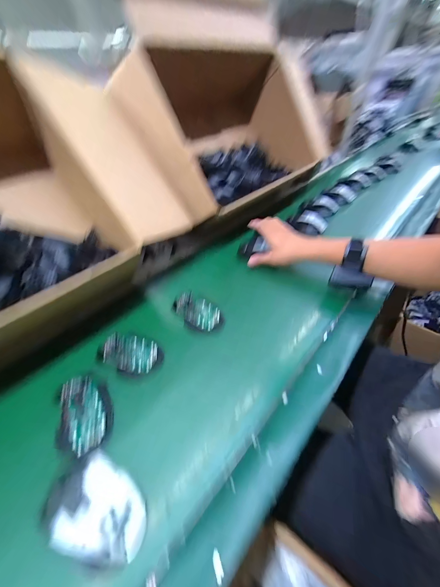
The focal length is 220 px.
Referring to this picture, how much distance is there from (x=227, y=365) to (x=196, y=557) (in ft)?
0.719

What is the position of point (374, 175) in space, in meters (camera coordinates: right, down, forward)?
(0.627, -0.477, 0.884)

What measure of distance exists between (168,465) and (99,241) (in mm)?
478

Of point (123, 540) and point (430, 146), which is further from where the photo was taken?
point (430, 146)

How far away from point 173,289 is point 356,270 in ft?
1.235

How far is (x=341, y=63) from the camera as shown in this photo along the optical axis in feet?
3.588

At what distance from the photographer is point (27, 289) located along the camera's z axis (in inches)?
16.35

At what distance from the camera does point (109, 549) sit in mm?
211

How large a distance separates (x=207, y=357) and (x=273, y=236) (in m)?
0.299

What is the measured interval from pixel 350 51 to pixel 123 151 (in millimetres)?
1305

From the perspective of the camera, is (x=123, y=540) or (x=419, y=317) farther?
(x=419, y=317)

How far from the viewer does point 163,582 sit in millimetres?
205

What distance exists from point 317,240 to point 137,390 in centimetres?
45.2

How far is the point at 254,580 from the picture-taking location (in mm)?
387

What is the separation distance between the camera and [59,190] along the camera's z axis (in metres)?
0.512

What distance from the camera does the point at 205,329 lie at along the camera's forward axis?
0.415 m

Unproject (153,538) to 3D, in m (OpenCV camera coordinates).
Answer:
(-0.068, 0.249, 0.222)

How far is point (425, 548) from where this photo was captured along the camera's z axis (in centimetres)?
26.9

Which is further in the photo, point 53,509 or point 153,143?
point 153,143

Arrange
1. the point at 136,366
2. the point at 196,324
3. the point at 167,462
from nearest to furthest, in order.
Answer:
the point at 167,462
the point at 136,366
the point at 196,324

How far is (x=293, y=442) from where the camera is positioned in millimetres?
285

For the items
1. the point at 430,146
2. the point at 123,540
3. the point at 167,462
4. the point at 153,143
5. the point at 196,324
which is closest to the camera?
the point at 123,540

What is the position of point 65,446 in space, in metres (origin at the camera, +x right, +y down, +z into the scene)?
(-0.205, 0.203, 0.289)
